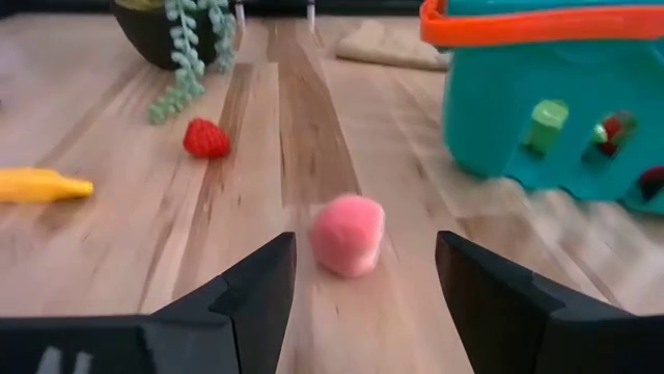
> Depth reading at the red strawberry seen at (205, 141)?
Approximately 199 millimeters
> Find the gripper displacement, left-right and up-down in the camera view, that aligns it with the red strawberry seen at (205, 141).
90 millimeters left; 11 millimeters up
